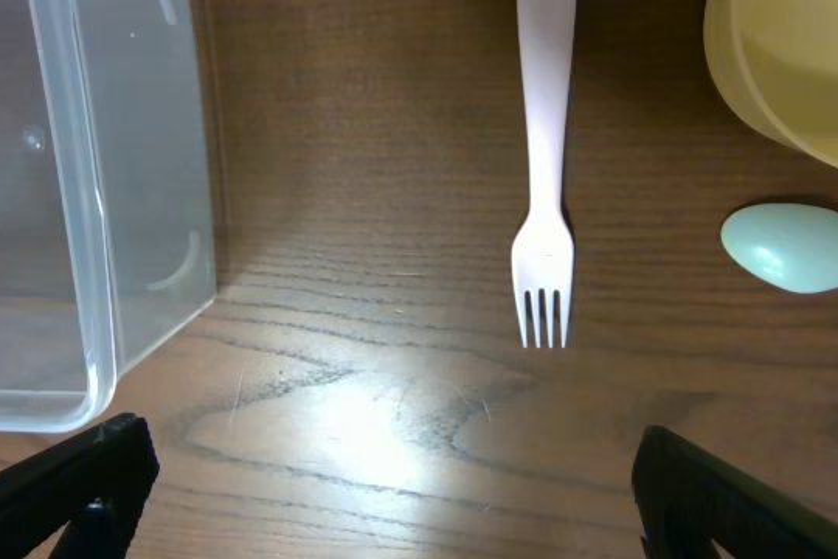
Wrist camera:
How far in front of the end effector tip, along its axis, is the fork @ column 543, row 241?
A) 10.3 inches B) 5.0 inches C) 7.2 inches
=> B
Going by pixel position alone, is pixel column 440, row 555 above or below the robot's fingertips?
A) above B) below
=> B
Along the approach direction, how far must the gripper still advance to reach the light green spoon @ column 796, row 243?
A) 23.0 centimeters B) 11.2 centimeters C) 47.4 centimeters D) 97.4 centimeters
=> B
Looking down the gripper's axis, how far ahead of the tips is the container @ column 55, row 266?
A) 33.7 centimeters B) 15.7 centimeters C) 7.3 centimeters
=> B
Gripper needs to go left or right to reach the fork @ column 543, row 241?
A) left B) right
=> B
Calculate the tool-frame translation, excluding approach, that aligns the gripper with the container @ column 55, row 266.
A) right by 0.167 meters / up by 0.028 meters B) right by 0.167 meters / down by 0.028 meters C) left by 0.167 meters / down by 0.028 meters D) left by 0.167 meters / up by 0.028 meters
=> C
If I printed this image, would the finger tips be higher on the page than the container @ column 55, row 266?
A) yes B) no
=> B
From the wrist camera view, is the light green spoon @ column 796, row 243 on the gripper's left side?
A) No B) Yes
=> A
